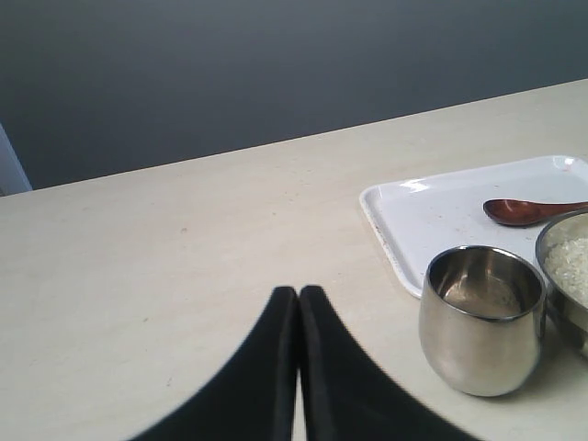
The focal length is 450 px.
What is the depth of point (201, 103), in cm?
87.0
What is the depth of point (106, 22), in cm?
77.4
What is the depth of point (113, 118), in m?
0.858
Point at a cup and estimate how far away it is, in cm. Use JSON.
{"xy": [482, 318], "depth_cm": 27.1}
